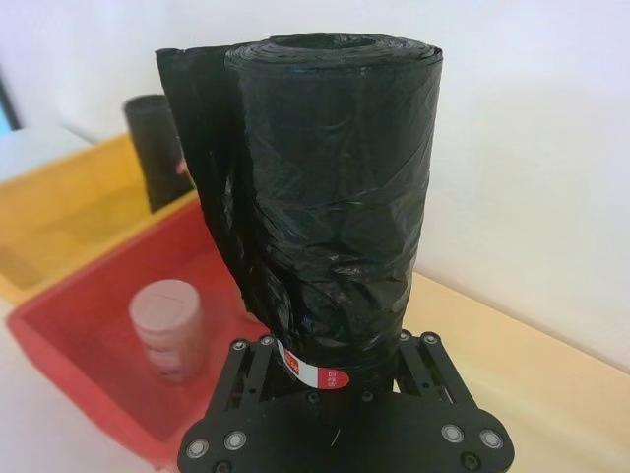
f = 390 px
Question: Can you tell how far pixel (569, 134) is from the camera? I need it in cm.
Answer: 23.5 cm

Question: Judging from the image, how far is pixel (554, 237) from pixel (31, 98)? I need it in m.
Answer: 0.844 m

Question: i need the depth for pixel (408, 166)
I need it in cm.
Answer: 8.3 cm

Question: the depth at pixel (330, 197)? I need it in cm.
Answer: 8.2 cm

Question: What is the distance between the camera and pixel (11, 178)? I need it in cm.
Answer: 41.1 cm

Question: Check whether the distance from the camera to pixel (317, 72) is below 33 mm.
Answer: no

